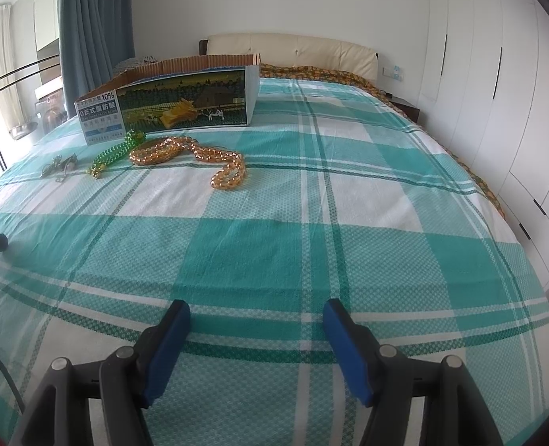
What's the distance to the surface at (x=381, y=287) from the camera position?
Options: 13 cm | 22 cm | 37 cm | 8 cm
13 cm

Does the surface at (x=146, y=192) fall at a range of less than 50 cm from the camera?
Options: No | Yes
Yes

How much more distant than the surface at (x=127, y=364) is the surface at (x=106, y=333)?
Options: 4 cm | 9 cm
4 cm

Which is farther from the spot the photo was taken from, the surface at (x=275, y=174) or the surface at (x=227, y=305)?
Options: the surface at (x=227, y=305) | the surface at (x=275, y=174)
the surface at (x=275, y=174)

How far away does the surface at (x=292, y=334) sit from the point where this was shot?
Options: 6 cm | 11 cm
11 cm

How far does the surface at (x=381, y=287) sit from the surface at (x=127, y=364)?
Options: 4 cm | 14 cm | 7 cm | 2 cm
14 cm

